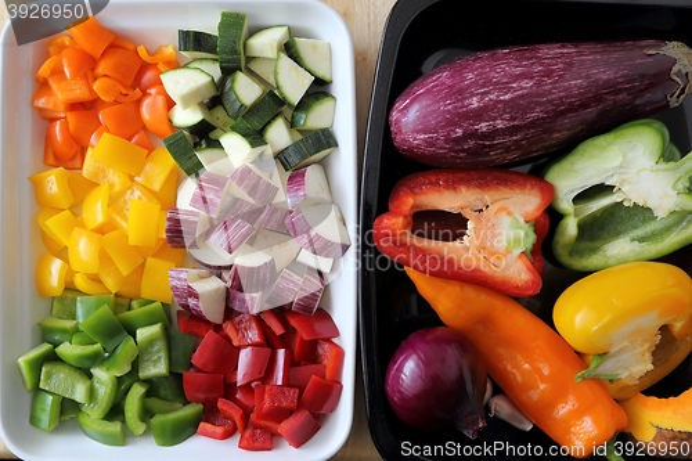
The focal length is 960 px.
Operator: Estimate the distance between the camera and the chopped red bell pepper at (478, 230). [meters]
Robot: 0.541
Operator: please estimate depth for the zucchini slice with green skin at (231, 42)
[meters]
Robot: 0.553
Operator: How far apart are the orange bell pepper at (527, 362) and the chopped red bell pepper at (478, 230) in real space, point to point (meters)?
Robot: 0.082
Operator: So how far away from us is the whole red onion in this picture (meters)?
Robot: 0.529
